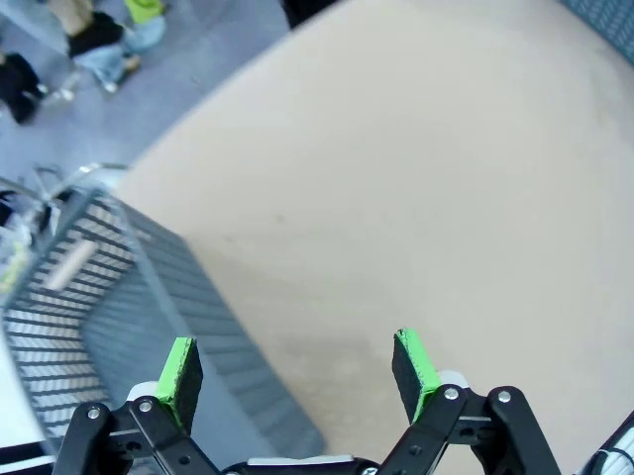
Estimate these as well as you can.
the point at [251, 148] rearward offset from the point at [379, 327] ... 0.064 m
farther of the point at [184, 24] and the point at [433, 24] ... the point at [184, 24]
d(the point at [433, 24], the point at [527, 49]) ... 0.122 m
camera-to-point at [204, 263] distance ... 0.367 m
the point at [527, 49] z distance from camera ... 0.342 m
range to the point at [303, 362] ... 0.327 m
